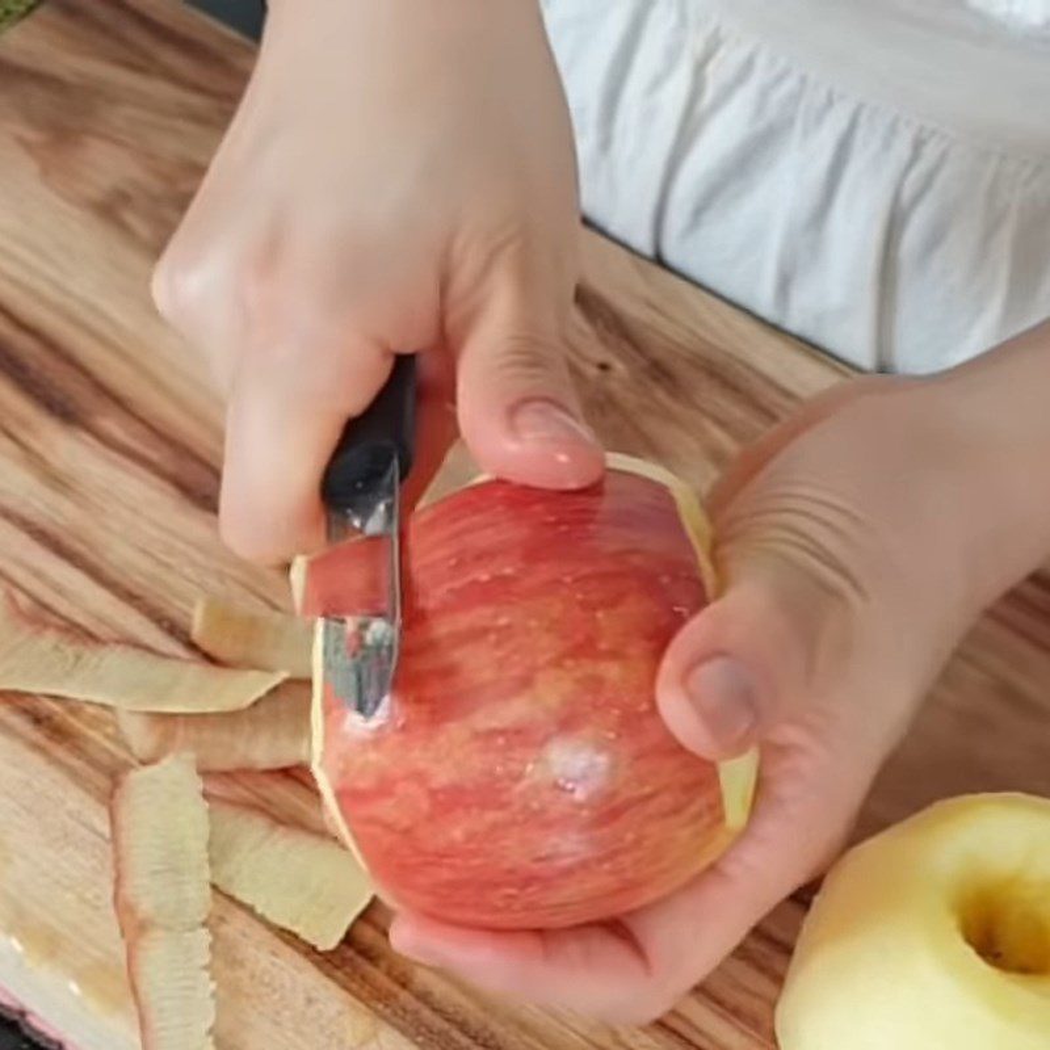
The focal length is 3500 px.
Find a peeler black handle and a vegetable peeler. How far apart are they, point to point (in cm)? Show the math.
Peeler black handle: pixel (376, 439), depth ≈ 65.6 cm
Vegetable peeler: pixel (377, 520), depth ≈ 63.5 cm
Offset across the image ≈ 1.5 cm
Depth offset = 65.6 - 63.5 = 2.1 cm
Straight-line distance = √(offset across the image² + depth offset²) = √(1.5² + 2.1²) = 2.6 cm
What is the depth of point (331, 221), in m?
0.681
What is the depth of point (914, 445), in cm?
68.9
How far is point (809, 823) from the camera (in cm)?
66.8
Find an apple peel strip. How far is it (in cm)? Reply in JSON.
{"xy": [229, 734], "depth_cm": 72.9}
